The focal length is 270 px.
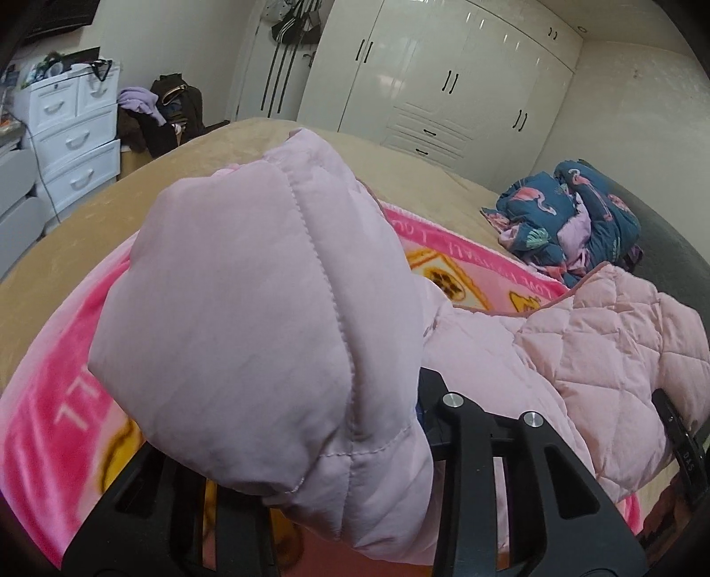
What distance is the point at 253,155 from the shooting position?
750mm

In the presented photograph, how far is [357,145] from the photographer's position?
125.3 cm

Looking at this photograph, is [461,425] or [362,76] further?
[362,76]

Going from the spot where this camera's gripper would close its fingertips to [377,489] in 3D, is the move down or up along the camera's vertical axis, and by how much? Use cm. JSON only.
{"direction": "down", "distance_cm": 1.7}

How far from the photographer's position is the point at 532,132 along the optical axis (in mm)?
2023

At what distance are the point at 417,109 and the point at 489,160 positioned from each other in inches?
34.55

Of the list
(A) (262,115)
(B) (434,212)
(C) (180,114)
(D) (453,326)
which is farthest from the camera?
(A) (262,115)

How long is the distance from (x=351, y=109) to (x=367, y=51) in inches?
22.95

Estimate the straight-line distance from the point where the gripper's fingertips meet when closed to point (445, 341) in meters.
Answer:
0.06

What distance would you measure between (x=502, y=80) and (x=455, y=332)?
2.81 meters

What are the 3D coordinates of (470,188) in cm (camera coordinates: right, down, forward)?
(64.1, -52.3, 136.1)

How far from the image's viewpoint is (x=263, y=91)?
2412 millimetres

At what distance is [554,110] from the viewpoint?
1.80 m

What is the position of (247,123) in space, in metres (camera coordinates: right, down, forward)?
(-0.517, -0.767, 1.082)

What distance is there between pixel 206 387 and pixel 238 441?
1.3 centimetres

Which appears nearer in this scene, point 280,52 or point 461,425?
point 461,425

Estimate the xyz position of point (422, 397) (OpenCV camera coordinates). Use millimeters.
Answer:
(21, 35, 78)

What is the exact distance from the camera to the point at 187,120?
1.35 m

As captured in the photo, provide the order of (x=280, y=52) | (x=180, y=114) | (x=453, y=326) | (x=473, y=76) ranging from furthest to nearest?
(x=280, y=52), (x=473, y=76), (x=180, y=114), (x=453, y=326)

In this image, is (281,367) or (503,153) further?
(503,153)

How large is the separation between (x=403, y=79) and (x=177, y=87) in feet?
5.97

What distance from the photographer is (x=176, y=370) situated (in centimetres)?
4.5

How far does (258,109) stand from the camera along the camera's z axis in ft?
8.37

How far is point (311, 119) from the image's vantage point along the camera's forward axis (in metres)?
2.15

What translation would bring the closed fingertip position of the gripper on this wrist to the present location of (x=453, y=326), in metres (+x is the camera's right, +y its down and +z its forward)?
(0.060, -0.008, 0.028)

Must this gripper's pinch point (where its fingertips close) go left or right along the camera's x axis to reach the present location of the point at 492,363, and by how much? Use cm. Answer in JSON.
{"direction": "right", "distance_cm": 8.0}

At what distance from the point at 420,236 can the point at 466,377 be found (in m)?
0.53
